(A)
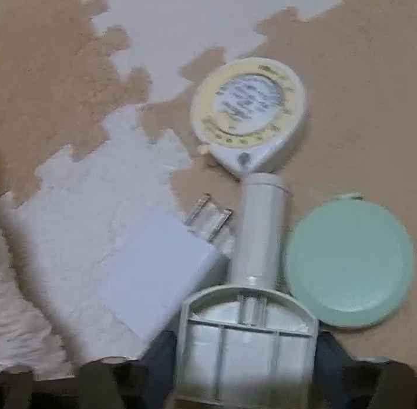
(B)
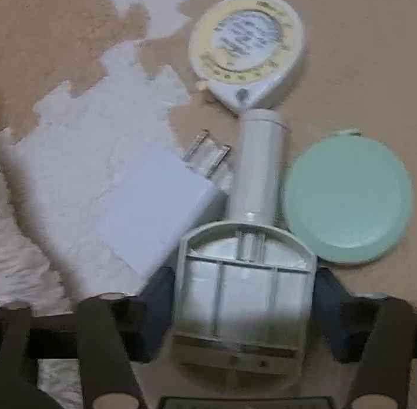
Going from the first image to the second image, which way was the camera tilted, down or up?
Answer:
Down.
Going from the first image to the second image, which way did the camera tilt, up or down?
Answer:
Down.
